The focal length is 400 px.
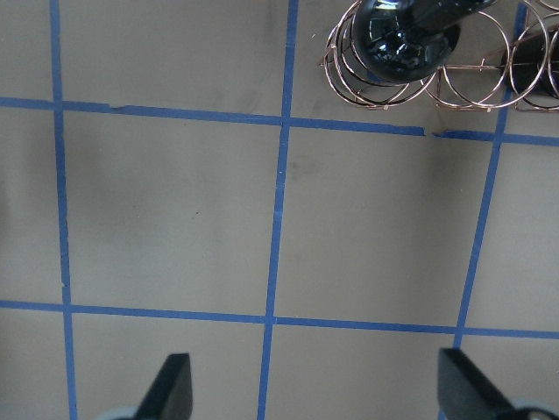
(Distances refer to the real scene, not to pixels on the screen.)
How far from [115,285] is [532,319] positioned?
512 mm

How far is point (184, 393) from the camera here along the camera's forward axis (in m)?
0.136

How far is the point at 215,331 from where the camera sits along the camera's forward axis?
0.499 meters

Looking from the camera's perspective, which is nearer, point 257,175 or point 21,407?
point 257,175

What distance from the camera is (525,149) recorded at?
0.448 metres

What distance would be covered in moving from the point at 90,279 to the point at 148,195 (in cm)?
12.6

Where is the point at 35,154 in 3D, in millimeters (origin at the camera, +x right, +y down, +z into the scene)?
(-267, -61, 445)

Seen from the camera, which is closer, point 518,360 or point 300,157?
point 300,157

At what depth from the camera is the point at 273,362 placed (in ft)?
1.675

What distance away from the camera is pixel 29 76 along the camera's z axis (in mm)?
426

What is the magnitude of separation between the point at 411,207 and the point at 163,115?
0.966 feet

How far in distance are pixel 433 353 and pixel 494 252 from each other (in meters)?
0.149

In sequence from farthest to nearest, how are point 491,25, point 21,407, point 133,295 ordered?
1. point 21,407
2. point 133,295
3. point 491,25

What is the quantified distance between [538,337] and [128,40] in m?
0.594

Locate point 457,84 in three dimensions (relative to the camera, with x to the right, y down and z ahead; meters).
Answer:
(0.190, -0.134, 0.429)

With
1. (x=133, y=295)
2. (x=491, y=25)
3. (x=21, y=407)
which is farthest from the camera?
(x=21, y=407)

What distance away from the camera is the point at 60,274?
48.0 centimetres

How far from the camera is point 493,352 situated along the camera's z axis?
0.510m

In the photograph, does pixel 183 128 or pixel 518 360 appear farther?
pixel 518 360

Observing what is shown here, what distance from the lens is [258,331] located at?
50.0 centimetres

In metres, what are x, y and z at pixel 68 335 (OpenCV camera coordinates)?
(-0.258, 0.154, 0.499)

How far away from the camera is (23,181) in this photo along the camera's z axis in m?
0.452

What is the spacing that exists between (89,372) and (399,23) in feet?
1.703
